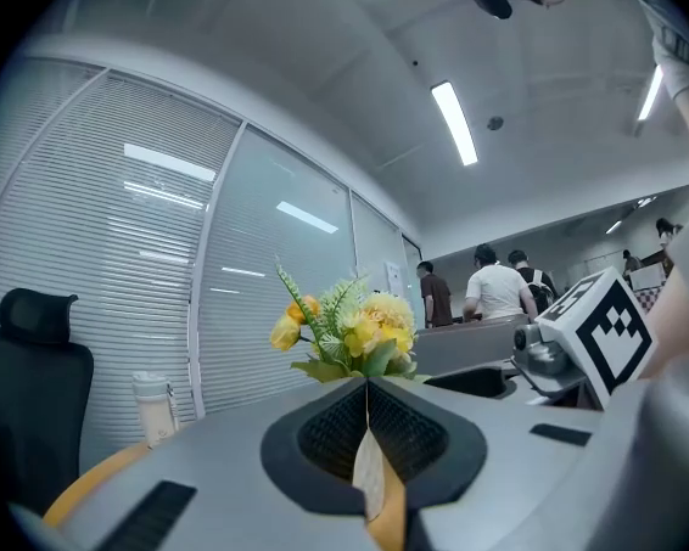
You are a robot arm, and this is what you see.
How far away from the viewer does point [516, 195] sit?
7.4 ft

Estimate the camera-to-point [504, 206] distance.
7.9 ft

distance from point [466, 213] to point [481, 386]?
11.9 ft

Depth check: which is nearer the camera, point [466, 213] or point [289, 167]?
point [289, 167]

